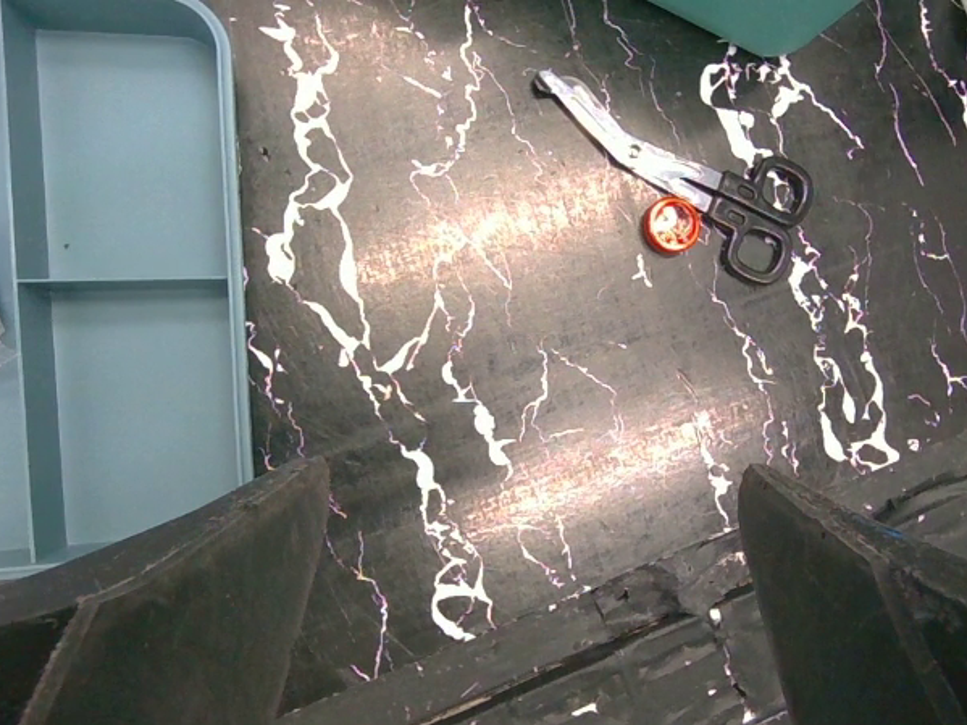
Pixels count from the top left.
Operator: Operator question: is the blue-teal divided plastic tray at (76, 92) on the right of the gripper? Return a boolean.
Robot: False
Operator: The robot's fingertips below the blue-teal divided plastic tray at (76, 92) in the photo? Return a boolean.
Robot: True.
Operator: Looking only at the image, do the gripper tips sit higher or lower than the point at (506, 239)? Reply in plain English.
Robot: In the image, the gripper tips appear lower than the point at (506, 239).
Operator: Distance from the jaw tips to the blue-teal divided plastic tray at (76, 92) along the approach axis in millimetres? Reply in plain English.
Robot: Projected onto the approach axis, the distance from the fingertips to the blue-teal divided plastic tray at (76, 92) comes to 186 mm.
